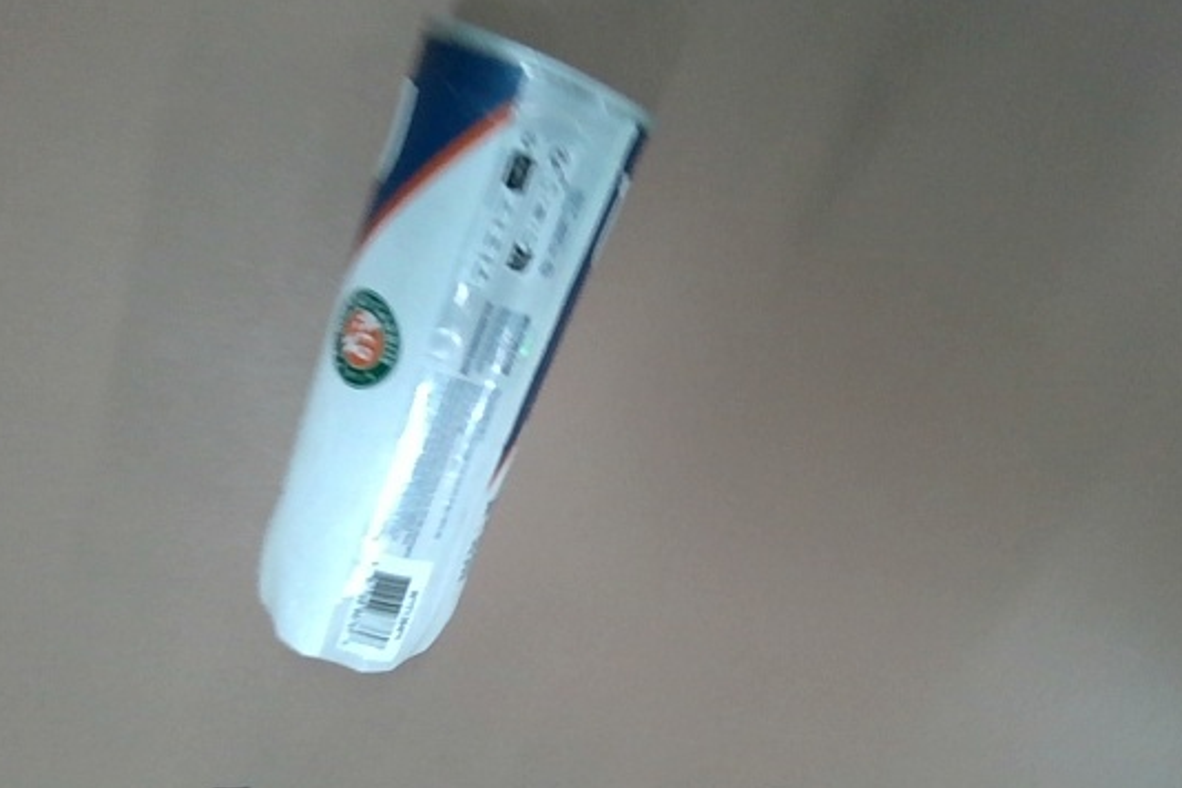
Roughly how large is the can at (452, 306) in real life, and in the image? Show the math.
Actual size ≈ 20.3 cm
Edges: (321, 657), (546, 59)
Apparent size = √((546 - 321)² + (657 - 59)²) = 639 px
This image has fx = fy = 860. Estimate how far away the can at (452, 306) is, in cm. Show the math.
Depth = focal length × actual size / apparent size = 860 × 20.3 / 639 = 27.3 cm
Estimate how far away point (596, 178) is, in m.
0.243
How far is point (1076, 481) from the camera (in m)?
0.368
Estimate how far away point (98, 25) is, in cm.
27.9
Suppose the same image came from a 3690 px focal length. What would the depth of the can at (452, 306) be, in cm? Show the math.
Depth = focal length × actual size / apparent size = 3690 × 20.3 / 639 = 117.2 cm
